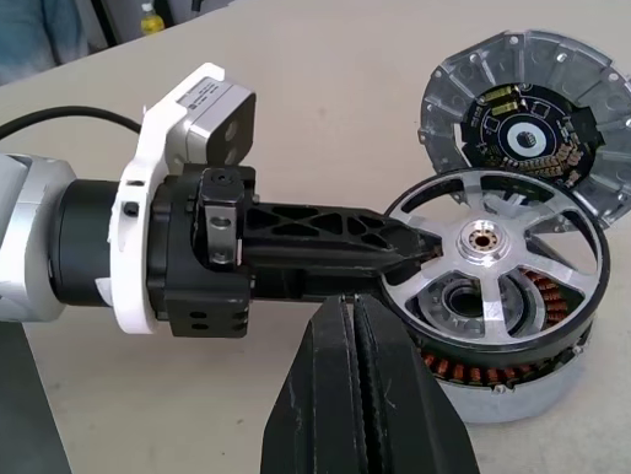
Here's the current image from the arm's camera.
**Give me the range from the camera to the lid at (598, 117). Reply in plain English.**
It's about 171 millimetres away.

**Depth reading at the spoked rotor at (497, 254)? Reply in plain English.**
Looks like 186 millimetres.

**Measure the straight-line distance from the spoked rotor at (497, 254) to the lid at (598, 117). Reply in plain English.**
Close to 59 millimetres.

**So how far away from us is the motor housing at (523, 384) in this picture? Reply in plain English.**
170 millimetres from the camera.

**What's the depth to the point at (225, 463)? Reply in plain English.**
The depth is 186 millimetres.

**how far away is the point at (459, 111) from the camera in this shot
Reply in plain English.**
Depth: 205 millimetres.

